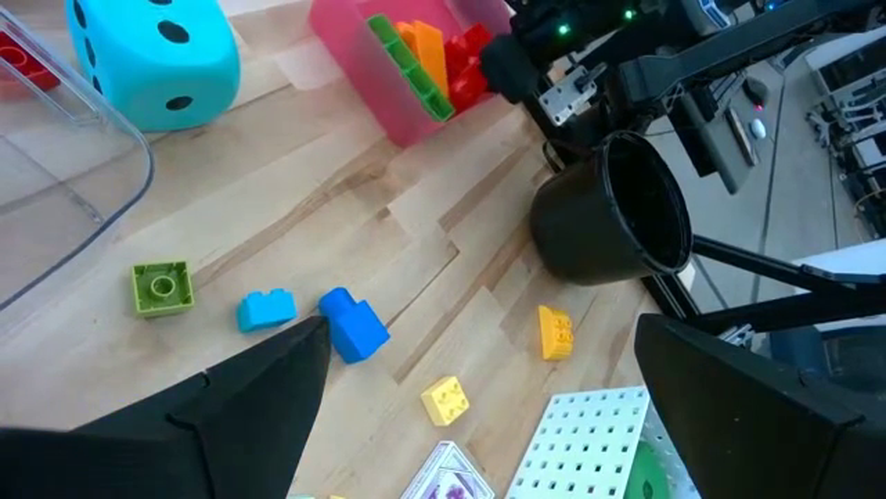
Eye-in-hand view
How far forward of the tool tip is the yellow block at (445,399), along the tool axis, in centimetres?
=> 23.1
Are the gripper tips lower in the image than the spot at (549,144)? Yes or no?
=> Yes.
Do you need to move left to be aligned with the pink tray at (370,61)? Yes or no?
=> Yes.
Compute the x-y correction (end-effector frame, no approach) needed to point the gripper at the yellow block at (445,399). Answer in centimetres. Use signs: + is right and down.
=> [-1.3, 20.0]
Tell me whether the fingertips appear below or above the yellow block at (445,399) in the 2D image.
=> Above.
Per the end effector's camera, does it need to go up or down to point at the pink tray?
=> up
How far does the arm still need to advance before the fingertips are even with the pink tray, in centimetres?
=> 37.2
